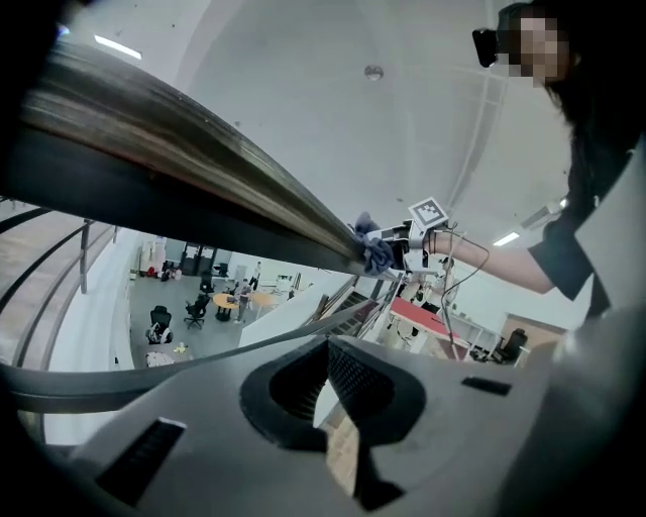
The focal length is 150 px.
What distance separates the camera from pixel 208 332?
4060 millimetres

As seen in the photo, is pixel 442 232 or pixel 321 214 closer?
pixel 321 214

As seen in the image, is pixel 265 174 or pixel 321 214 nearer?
pixel 265 174

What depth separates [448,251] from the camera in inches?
12.16

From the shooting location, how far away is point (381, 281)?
3.633 feet

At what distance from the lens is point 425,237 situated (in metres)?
0.309

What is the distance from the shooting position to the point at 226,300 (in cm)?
515.5

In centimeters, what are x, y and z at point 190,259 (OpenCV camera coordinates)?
(-720.9, -1.6, 642.7)

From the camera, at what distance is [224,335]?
14.269ft

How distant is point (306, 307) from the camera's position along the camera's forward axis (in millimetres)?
3626

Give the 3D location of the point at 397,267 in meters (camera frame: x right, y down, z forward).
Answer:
(0.183, 0.020, 0.379)

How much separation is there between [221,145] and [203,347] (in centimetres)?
555.7

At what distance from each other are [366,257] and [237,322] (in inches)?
265.83

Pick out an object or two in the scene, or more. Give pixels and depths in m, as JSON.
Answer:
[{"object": "handrail", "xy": [202, 173], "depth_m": 0.098}, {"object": "distant cloth", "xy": [377, 250], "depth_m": 0.352}]

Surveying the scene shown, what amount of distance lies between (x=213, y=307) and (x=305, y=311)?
4726mm

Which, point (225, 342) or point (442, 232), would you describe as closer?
point (442, 232)

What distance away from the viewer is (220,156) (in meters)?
0.099

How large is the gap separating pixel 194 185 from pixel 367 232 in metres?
0.356
